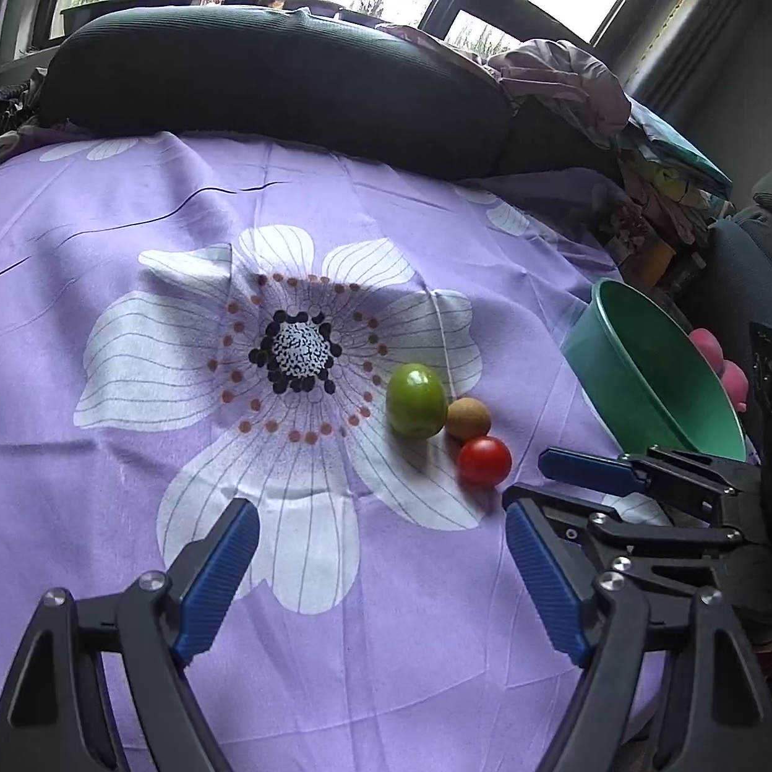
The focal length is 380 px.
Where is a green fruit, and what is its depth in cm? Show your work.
Position in the image: (416, 392)
Edges: (416, 364), (416, 437)
Apparent span = 437 - 364 = 73 px
Physical span ≈ 3.8 cm
Depth = focal length × physical span / apparent span = 380 × 3.8 / 73 = 19.8 cm
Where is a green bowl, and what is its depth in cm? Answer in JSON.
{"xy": [673, 394], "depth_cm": 31.2}
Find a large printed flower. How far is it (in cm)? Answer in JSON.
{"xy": [295, 350], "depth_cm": 18.8}
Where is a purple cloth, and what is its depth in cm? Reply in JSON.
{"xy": [85, 400], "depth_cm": 12.2}
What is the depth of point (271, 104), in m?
0.361
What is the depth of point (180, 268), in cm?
17.5
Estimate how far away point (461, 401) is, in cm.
20.9
